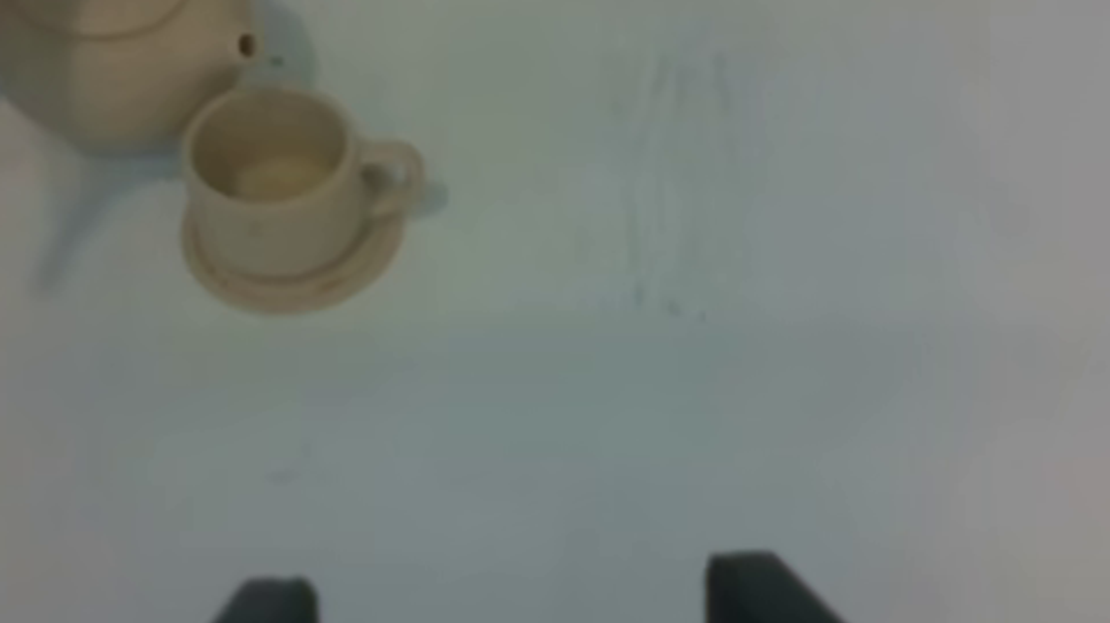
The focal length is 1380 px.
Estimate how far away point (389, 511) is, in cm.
41.2
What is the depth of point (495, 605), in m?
0.392
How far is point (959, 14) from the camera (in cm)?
53.2
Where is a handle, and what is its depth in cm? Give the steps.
Pixel: (398, 159)
Edge pixels: (389, 140), (402, 213)
Size in the image = sqrt((402 - 389)^2 + (213 - 140)^2) = 74 px
Real size ≈ 2.6 cm
Distance from the camera = focal length * real size / size in the image = 1380 * 2.6 / 74 = 48.5 cm
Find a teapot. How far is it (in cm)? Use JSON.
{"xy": [113, 26], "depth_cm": 43.9}
